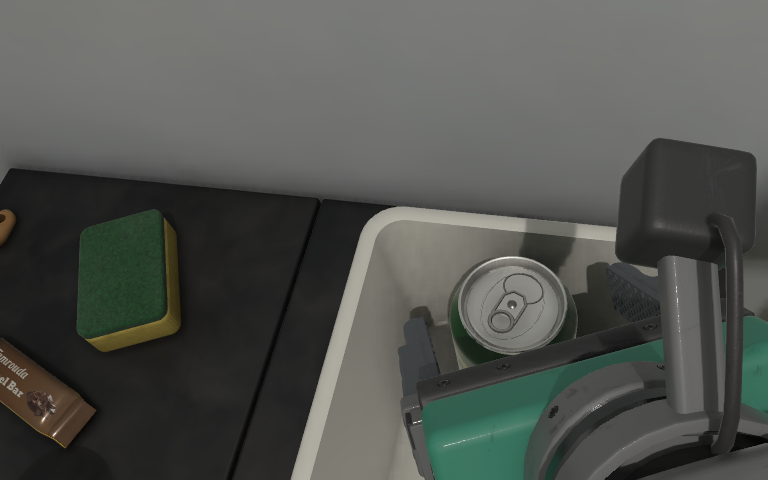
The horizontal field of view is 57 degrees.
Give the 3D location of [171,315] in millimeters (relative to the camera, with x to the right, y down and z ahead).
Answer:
(-151, 54, 507)

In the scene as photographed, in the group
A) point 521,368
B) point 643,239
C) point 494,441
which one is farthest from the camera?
point 521,368

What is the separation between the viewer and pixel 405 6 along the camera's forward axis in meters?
0.378

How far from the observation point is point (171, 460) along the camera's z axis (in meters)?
0.470

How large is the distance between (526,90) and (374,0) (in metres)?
0.102

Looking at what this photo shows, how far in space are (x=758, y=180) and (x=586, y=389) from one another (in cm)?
30.7

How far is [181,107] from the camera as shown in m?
0.504

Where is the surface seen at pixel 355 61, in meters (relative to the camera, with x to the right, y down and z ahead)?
(-0.017, -0.106, 0.423)

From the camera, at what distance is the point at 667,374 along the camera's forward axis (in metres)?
0.162

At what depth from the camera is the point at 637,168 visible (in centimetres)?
16.3

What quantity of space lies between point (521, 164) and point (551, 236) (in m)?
0.088

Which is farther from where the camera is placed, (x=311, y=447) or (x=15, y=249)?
(x=15, y=249)

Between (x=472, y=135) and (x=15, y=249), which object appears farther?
(x=15, y=249)

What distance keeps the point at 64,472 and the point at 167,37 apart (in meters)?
0.296

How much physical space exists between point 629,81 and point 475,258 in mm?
132

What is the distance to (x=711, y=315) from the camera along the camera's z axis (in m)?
0.158

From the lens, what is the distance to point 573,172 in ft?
1.530

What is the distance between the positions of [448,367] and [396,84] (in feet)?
0.607

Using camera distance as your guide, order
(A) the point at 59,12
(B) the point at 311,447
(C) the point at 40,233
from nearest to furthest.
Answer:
(B) the point at 311,447
(A) the point at 59,12
(C) the point at 40,233

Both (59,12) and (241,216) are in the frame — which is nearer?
(59,12)

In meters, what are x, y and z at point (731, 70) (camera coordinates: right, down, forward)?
(0.178, -0.087, 0.365)

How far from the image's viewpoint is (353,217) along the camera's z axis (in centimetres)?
54.8

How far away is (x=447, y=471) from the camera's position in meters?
0.203
